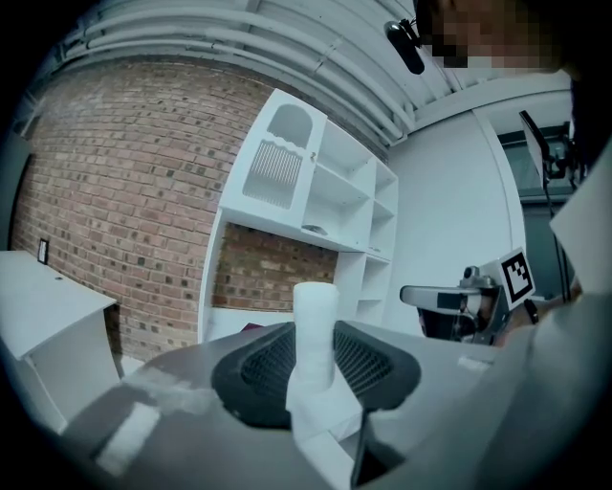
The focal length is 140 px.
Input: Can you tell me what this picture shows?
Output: A fisheye view of a room with a brick wall, a white shelving cabinet, a white desk and, in front, a gripper with dark ribbed fingers around a white cylinder-shaped object.
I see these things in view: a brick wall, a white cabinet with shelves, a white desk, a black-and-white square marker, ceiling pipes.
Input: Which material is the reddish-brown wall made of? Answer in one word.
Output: Brick
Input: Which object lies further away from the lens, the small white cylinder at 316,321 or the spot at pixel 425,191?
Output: the spot at pixel 425,191
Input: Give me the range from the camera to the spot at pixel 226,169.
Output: 65.3 cm
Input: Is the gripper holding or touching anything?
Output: It appears to have a white, cylinder-shaped object between its dark fingers.
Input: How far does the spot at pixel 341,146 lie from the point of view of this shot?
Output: 77.2 cm
